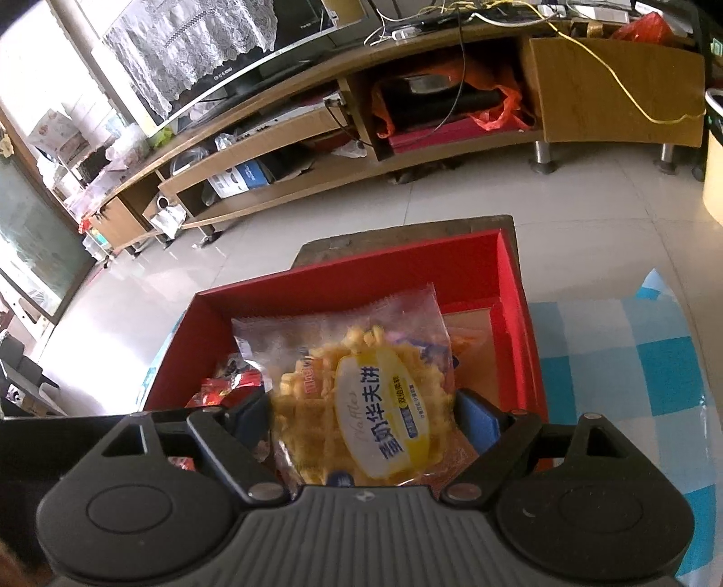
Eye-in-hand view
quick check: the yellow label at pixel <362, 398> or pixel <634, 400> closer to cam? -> The nearer to the camera, of the yellow label at pixel <362, 398> and pixel <634, 400>, is the yellow label at pixel <362, 398>.
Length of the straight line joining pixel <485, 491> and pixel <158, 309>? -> Measured point to point, pixel <485, 491> and pixel <158, 309> are 1236 millimeters apart.
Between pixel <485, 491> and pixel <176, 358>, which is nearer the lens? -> Looking at pixel <176, 358> and pixel <485, 491>, what sits nearer the lens is pixel <485, 491>.
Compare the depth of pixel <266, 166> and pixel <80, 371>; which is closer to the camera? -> Pixel <266, 166> and pixel <80, 371> differ in depth, and the closer of them is pixel <266, 166>.
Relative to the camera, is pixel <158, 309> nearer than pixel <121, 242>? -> Yes
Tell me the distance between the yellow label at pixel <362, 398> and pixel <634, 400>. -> As the crow flies, the yellow label at pixel <362, 398> to pixel <634, 400> is 183 millimeters.
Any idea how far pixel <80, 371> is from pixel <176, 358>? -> A string stretched from pixel <80, 371> to pixel <176, 358> would measure 1449 millimeters.
